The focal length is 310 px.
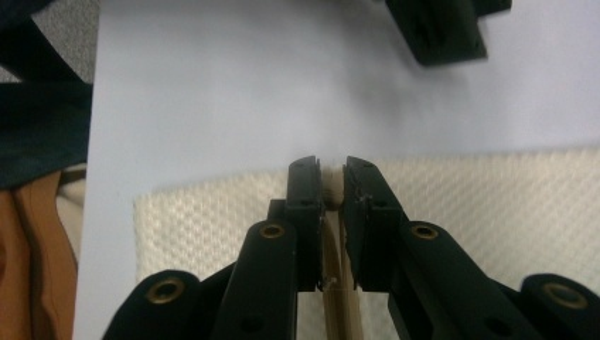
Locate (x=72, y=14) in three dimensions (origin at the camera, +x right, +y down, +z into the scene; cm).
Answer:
(-65.1, -44.5, 87.8)

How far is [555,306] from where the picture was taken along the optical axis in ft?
0.15

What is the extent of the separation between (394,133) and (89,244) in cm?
14.6

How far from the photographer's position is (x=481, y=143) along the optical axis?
0.480 ft

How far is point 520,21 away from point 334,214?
5.99 inches

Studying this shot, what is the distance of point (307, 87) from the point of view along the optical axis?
0.15 m

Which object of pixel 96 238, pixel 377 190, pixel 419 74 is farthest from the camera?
pixel 419 74

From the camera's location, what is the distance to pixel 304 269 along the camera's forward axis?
0.237 ft

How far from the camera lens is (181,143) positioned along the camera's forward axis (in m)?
0.14

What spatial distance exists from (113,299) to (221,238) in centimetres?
5.1

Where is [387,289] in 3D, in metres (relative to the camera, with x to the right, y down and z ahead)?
(0.021, 0.028, 0.072)

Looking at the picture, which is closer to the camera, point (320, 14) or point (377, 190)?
point (377, 190)

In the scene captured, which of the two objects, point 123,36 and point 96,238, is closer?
point 96,238

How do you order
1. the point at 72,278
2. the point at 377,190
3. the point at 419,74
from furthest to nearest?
the point at 72,278 > the point at 419,74 > the point at 377,190

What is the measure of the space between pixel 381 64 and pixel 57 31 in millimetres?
1076

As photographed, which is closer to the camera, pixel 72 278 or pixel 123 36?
pixel 123 36

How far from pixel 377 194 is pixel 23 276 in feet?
0.71

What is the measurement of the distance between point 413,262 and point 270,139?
0.10 meters

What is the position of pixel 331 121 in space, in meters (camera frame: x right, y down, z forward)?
(0.016, -0.023, 0.148)

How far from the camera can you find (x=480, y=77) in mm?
155

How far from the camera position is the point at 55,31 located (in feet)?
2.85

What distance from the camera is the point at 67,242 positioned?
19.1 cm

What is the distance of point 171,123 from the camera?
14.6cm
